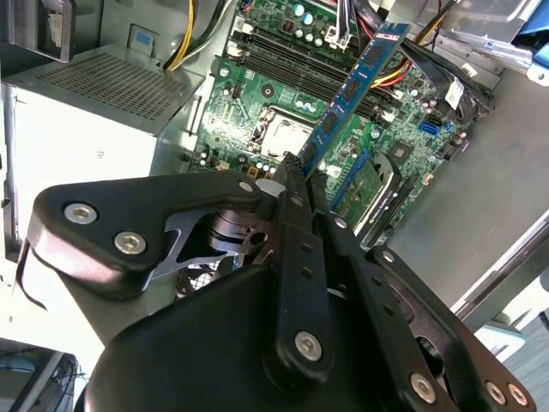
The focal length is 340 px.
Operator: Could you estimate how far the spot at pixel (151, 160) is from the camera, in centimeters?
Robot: 20.1
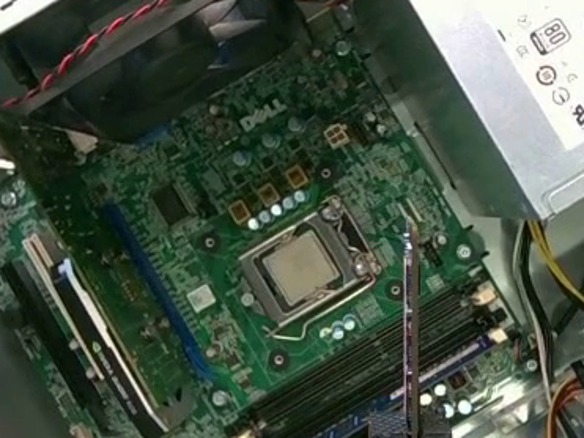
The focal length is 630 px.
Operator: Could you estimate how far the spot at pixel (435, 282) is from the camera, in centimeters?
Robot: 33.9
